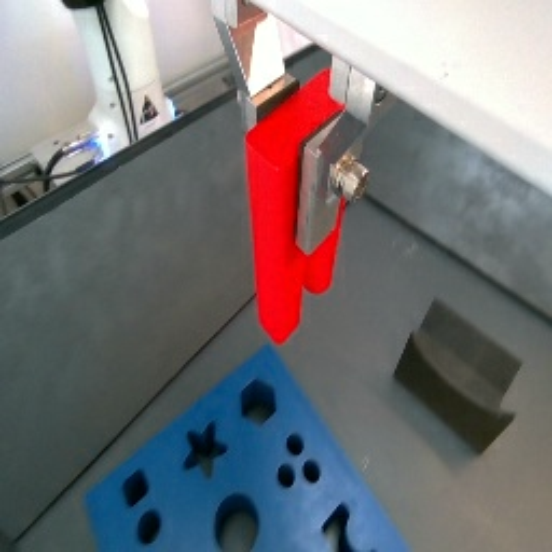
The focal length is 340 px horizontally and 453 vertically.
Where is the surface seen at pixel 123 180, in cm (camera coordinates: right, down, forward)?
(-18.1, -9.2, 41.8)

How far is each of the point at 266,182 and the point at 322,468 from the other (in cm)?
28.9

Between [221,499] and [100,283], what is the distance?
0.23 meters

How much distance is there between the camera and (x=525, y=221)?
524mm

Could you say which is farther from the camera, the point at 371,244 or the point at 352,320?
the point at 371,244

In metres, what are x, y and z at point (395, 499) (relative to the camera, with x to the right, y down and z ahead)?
(0.142, 0.187, 0.378)

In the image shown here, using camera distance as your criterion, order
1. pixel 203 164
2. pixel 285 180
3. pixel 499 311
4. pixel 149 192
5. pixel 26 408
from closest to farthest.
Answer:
pixel 285 180
pixel 26 408
pixel 149 192
pixel 203 164
pixel 499 311

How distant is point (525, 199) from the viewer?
52.6 cm

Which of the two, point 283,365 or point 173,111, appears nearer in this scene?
point 283,365

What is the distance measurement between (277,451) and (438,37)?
0.34 metres

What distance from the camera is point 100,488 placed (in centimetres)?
33.3

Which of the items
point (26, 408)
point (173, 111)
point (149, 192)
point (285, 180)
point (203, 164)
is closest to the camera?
point (285, 180)

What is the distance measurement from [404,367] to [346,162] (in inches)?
14.91

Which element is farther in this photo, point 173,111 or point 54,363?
point 173,111

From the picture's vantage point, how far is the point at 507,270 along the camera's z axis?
0.53 meters

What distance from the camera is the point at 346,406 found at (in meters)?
0.43

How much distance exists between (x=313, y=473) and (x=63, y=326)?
302 mm

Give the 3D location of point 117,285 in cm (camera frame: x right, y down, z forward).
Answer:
(-18.5, 0.7, 41.1)

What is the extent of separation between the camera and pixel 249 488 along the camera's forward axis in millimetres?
334

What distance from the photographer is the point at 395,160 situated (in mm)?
625

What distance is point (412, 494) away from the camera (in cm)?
38.0

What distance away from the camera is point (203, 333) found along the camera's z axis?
47.1cm

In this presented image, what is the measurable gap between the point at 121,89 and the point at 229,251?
271 mm
